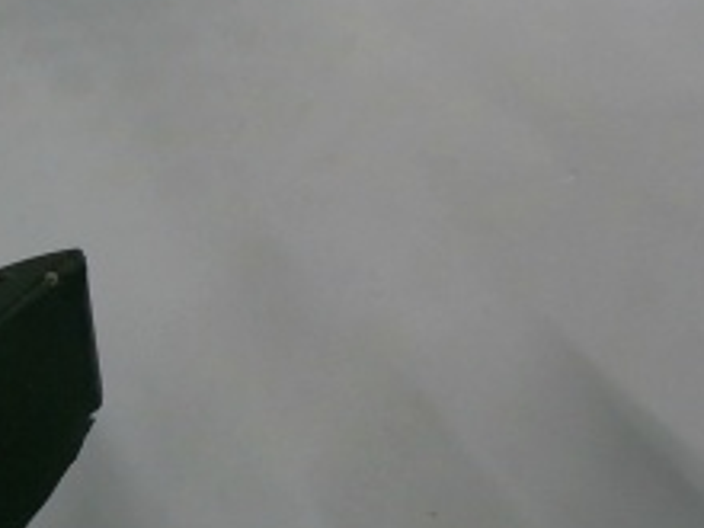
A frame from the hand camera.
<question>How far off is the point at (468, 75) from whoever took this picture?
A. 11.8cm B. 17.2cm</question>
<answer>B.</answer>
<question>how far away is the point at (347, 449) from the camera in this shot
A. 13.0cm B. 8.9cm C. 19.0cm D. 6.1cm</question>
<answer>A.</answer>
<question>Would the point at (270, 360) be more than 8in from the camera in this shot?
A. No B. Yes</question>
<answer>A.</answer>
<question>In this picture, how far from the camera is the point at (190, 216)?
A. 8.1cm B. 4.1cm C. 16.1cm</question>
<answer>C.</answer>
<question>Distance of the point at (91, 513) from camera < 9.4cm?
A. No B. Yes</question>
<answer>A.</answer>
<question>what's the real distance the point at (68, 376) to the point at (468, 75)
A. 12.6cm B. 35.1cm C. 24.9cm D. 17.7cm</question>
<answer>A.</answer>
